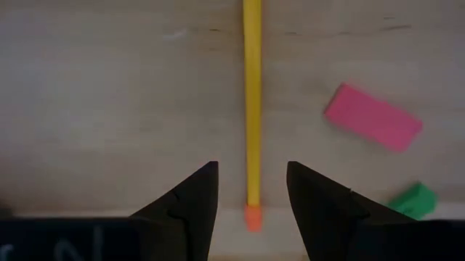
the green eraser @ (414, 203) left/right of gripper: right
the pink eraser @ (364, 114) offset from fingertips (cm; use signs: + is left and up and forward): [-5.7, 2.3, 2.1]
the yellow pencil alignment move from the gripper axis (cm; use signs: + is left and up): [-0.4, -5.3]
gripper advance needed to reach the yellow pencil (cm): 2.6
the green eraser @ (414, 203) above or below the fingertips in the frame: below
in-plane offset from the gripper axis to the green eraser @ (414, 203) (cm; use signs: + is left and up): [-10.8, -4.0]
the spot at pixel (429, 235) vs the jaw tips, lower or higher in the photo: lower
